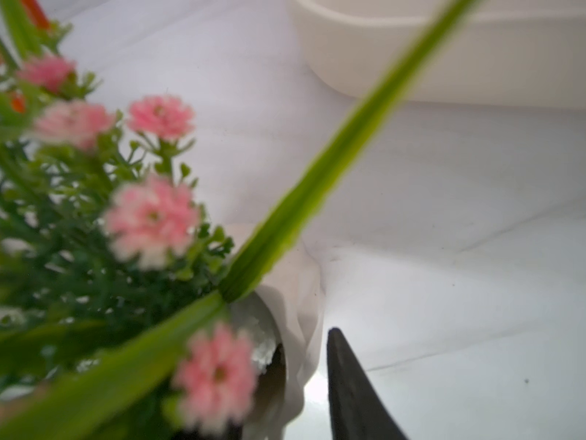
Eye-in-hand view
The distance between the lens and the spot at pixel (x=436, y=419) is 15.2 centimeters.
The distance from the camera to the spot at pixel (x=546, y=198) is 13.7 centimeters.
The spot at pixel (x=477, y=315) is at a depth of 14.5 centimeters.
The depth at the spot at pixel (x=363, y=179) is 15.4 centimeters.
The distance from the camera to the spot at pixel (x=394, y=215) is 15.1 centimeters.
The z-distance from the camera to the spot at pixel (x=536, y=345) is 14.1 centimeters.
The distance between the lens and the spot at pixel (x=229, y=124) is 16.9 centimeters.
